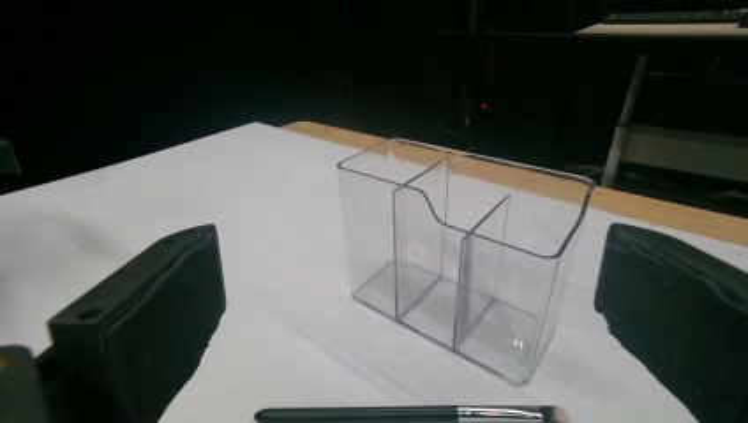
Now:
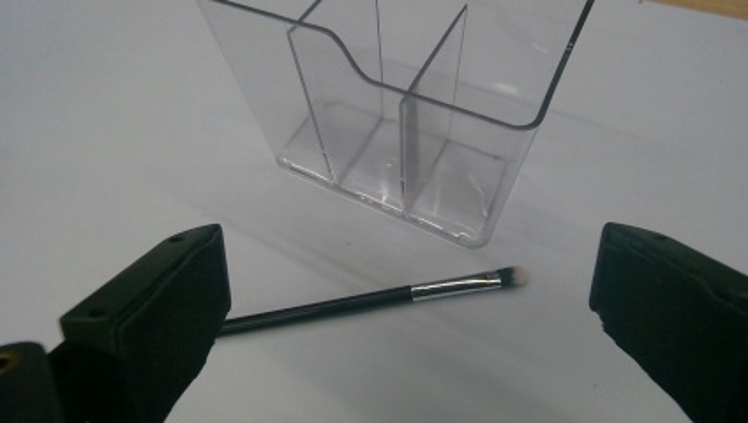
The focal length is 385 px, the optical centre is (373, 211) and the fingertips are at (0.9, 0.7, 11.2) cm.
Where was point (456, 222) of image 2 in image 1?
[500, 363]
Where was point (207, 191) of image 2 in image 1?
[292, 310]
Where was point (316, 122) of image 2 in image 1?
[395, 262]
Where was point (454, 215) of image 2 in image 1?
[498, 357]
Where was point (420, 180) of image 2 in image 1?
[470, 324]
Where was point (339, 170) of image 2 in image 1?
[402, 309]
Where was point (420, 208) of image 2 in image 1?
[468, 347]
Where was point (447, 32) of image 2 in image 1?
[495, 208]
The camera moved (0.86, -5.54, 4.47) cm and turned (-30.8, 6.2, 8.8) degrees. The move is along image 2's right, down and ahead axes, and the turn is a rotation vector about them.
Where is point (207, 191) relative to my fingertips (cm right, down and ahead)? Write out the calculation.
In image 1: (292, 310)
Lens distortion: small
With the camera's turn undone = (292, 310) rotated by (30.8, -6.2, -8.8) degrees = (247, 114)
Parallax in y = 114 - 191 = -77 px
Pixels from centre = 114 - 211 = -97 px
Depth = (focal length * move down - pixels from centre * move ahead) / parallax = (385 * (-5.54) - (-97) * 4.47) / (-77) = (-2132.9 - (-433.59)) / (-77) = -1699.31 / (-77) = 22.1 cm
Right of the camera = (x - centre x) * depth / focal length = (207 - 373) * 22.1 / 385 = -9.5 cm
Down from the camera = (y - centre y) * depth / focal length = (191 - 211) * 22.1 / 385 = -1.1 cm
From the fingertips = (right, down, depth) - fingertips = (-9.5, -1.1, 22.1) - (0.9, 0.7, 11.2) = (-10.4, -1.8, 10.9) cm
Between the fingers? no
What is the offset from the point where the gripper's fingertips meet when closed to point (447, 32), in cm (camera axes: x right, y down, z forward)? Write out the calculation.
In image 1: (495, 208)
Lens distortion: small
With the camera's turn undone = (495, 208) rotated by (30.8, -6.2, -8.8) degrees = (447, -38)
Parallax in y = -38 - 32 = -70 px
Pixels from centre = -38 - 211 = -249 px
Depth = (focal length * move down - pixels from centre * move ahead) / parallax = (385 * (-5.54) - (-249) * 4.47) / (-70) = (-2132.9 - (-1113.03)) / (-70) = -1019.87 / (-70) = 14.6 cm
Right of the camera = (x - centre x) * depth / focal length = (447 - 373) * 14.6 / 385 = 2.8 cm
Down from the camera = (y - centre y) * depth / focal length = (32 - 211) * 14.6 / 385 = -6.8 cm
From the fingertips = (right, down, depth) - fingertips = (2.8, -6.8, 14.6) - (0.9, 0.7, 11.2) = (1.9, -7.5, 3.4) cm
Between the fingers? no
